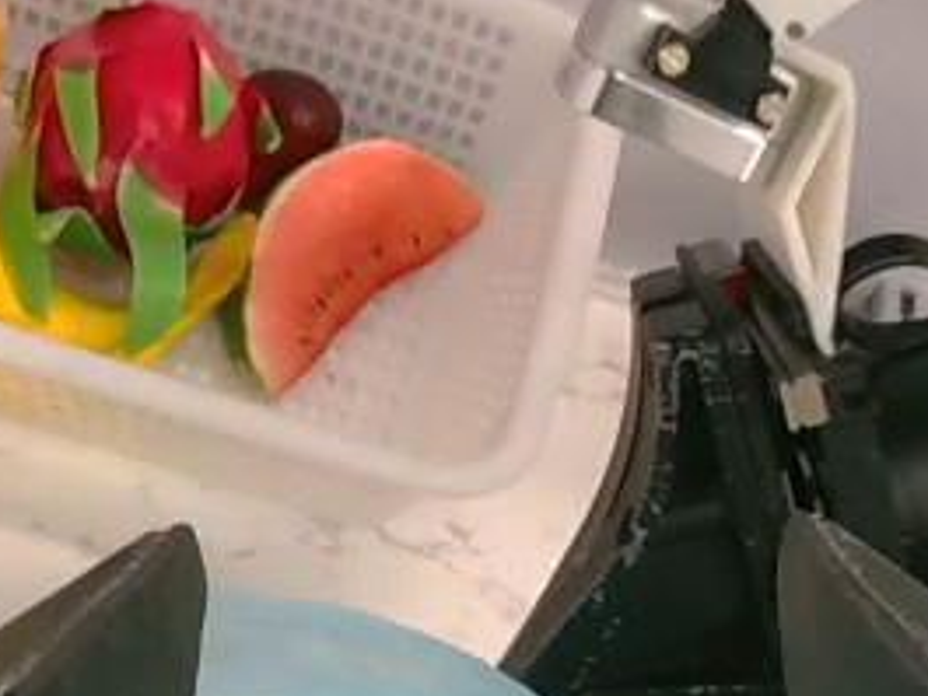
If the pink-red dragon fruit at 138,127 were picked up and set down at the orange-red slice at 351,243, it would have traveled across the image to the right.
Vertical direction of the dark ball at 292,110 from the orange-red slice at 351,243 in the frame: up
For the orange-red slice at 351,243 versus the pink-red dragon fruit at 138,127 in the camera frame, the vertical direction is down.
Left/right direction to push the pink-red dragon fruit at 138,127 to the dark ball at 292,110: right.
